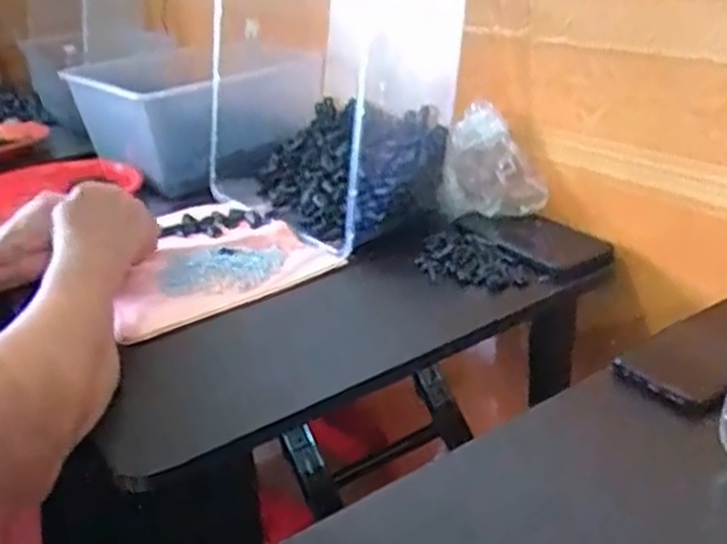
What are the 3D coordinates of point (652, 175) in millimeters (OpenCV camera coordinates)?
(270, -90, 704)

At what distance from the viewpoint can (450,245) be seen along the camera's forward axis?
2.512 feet

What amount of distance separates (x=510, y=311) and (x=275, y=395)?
228 millimetres

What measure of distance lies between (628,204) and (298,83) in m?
0.548

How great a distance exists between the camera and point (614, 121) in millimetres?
727

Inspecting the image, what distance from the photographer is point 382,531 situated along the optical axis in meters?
0.450

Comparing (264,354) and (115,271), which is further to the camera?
(115,271)

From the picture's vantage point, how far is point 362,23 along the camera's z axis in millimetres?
976

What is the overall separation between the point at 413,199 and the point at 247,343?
284mm

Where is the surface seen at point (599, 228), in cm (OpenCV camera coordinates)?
(23.3, -4.3, 74.6)

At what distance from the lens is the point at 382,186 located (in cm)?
81.3

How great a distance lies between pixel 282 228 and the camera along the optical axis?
845mm

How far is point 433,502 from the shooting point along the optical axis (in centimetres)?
46.4

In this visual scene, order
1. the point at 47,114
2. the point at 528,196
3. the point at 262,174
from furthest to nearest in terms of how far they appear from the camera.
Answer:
the point at 47,114 → the point at 262,174 → the point at 528,196

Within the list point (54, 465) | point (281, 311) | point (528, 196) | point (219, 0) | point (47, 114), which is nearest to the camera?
point (54, 465)

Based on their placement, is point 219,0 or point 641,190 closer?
point 641,190

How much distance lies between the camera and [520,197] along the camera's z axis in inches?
31.10

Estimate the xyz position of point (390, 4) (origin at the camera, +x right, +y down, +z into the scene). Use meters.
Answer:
(0.034, -0.329, 0.925)

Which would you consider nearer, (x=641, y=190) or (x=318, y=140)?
(x=641, y=190)

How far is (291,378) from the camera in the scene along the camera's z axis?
0.597 metres

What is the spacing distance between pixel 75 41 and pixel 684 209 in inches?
50.59

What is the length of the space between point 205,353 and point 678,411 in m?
0.370

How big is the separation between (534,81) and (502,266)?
20.6 cm
